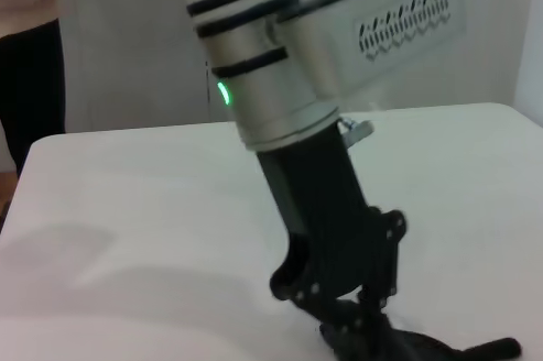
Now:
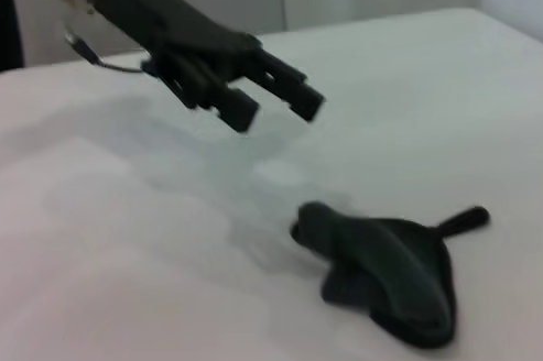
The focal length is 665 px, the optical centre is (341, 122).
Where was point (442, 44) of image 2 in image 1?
[475, 141]
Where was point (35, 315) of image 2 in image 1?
out of view
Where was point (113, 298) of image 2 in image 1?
out of view
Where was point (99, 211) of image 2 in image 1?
[129, 293]
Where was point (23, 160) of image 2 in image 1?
[61, 230]
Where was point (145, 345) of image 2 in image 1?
out of view
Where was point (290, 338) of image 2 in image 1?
out of view
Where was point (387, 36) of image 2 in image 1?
[421, 128]
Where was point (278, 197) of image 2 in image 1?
hidden
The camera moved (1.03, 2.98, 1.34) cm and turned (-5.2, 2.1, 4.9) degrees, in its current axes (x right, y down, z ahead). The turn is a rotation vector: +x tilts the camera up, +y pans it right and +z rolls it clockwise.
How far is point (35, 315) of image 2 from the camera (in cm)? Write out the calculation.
In image 1: out of view, so can't triangulate
Estimated depth ≈ 39.3 cm
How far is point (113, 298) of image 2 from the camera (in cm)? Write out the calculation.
In image 1: out of view, so can't triangulate
Estimated depth ≈ 40.4 cm
